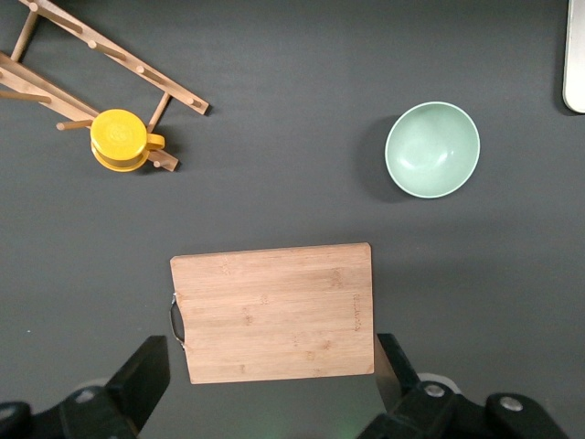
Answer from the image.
Can I get the width of the bowl near (433, 141)? Close to 13.3 cm.
What's the distance from my viewpoint to the bowl near (433, 141)? The depth is 54.0 cm.
Say the depth of the yellow cup near (122, 144). Around 45.4 cm.
